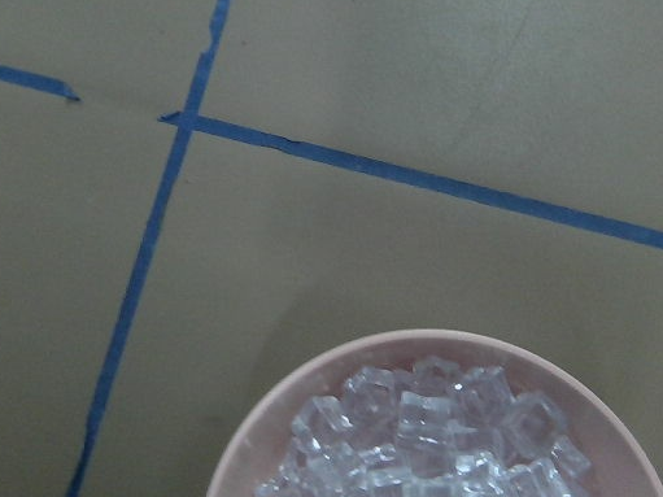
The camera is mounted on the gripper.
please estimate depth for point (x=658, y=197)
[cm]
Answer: approx. 35 cm
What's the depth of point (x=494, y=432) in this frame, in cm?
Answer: approx. 29 cm
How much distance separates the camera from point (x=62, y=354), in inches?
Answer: approx. 15 in
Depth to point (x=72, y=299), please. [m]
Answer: approx. 0.38 m
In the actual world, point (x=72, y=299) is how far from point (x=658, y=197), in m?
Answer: approx. 0.36 m
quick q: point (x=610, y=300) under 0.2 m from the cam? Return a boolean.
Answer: false
